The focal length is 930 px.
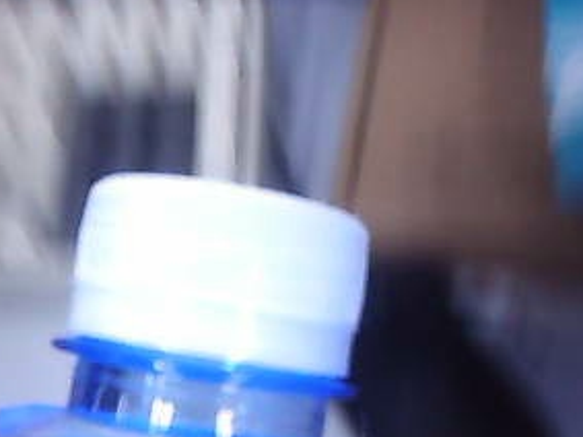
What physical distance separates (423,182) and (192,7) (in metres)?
0.122

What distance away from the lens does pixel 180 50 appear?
39.0cm

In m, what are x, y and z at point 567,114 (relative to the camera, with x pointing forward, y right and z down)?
(0.356, 0.102, -0.038)

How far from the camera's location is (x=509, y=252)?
1.193ft

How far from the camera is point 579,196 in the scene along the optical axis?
1.194 feet

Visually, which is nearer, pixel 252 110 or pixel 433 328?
pixel 433 328

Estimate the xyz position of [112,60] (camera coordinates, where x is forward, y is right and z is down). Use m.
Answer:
(0.392, -0.075, -0.066)

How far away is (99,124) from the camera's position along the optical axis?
1.251ft

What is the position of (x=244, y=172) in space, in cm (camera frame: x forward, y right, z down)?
(36.7, -1.9, -1.8)

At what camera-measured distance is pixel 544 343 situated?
1.189ft

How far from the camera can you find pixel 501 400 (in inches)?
12.40

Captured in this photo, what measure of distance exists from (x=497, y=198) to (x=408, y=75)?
71 millimetres

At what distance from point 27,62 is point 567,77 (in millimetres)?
219

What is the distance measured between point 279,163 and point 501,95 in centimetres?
9.8

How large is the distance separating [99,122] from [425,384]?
6.66 inches

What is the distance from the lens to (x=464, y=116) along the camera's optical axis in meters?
0.390

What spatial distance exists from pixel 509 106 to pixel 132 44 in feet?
0.520

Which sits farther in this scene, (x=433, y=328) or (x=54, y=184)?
(x=54, y=184)

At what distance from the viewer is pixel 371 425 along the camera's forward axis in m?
0.319

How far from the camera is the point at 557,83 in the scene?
0.360 metres
